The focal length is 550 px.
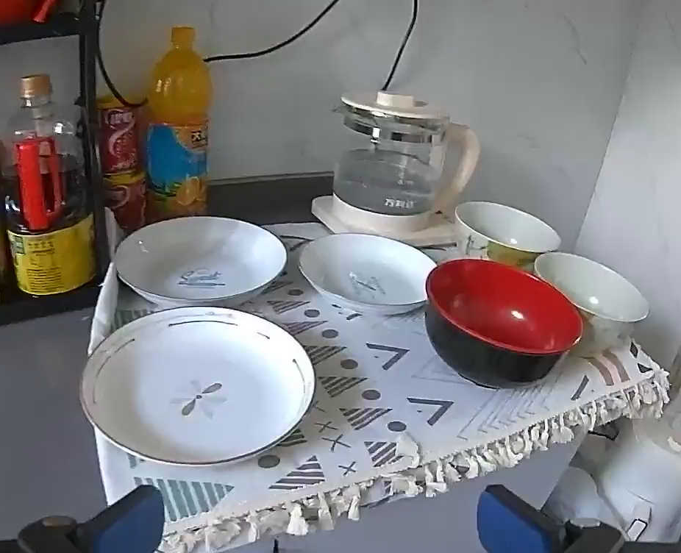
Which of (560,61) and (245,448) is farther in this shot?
(560,61)

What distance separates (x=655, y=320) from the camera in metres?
1.134

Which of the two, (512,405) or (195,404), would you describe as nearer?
(195,404)

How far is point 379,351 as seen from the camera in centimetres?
55.2

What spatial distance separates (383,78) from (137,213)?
0.432 m

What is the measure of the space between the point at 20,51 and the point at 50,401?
42.9 cm

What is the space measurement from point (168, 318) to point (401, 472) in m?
0.261

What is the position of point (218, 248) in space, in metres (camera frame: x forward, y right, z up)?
(0.676, -0.151, 0.036)

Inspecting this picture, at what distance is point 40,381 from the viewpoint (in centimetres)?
45.1

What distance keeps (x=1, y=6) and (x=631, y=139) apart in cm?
122.8

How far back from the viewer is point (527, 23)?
90.8cm

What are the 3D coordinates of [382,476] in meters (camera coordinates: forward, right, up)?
(0.426, 0.035, -0.162)

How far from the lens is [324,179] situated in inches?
33.78

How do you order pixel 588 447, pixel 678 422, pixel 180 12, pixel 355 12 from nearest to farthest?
1. pixel 180 12
2. pixel 355 12
3. pixel 678 422
4. pixel 588 447

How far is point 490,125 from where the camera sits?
39.06 inches

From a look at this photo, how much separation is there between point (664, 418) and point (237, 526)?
0.899 m

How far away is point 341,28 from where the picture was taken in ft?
2.489

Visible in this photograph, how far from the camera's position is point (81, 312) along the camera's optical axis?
550 millimetres

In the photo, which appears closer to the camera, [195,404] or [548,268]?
[195,404]

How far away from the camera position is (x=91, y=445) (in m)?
0.398

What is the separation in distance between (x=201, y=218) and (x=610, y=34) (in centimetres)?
95.6

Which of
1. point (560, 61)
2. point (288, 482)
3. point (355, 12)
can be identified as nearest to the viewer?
point (288, 482)

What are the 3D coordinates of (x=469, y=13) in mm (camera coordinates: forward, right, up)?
(845, 218, 455)
